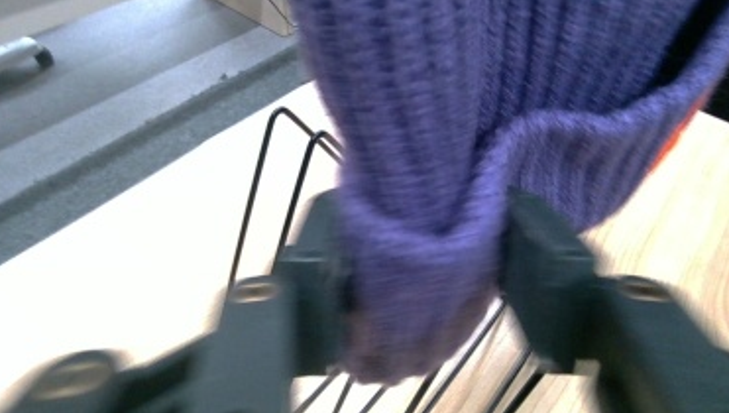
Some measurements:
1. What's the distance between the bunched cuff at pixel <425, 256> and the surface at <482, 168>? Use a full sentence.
Measured in 3D, the distance from the bunched cuff at pixel <425, 256> to the surface at <482, 168> is 0.9 inches.
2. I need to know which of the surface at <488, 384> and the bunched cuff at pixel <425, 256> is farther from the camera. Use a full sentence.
As for the surface at <488, 384> and the bunched cuff at pixel <425, 256>, the farther away is the surface at <488, 384>.
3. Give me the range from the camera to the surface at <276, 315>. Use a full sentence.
From where the picture was taken, the surface at <276, 315> is about 2.6 inches away.
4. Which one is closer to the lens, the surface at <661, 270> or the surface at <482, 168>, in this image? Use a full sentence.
Out of the surface at <661, 270> and the surface at <482, 168>, closest to the camera is the surface at <482, 168>.
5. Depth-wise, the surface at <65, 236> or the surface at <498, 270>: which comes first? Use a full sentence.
Of the surface at <65, 236> and the surface at <498, 270>, the lower depth value goes to the surface at <498, 270>.
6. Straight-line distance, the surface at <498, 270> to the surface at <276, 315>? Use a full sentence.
The surface at <498, 270> and the surface at <276, 315> sit about 2.0 inches from each other.
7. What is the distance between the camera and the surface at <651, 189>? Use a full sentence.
From the viewpoint of this photo, the surface at <651, 189> is 15.9 inches away.
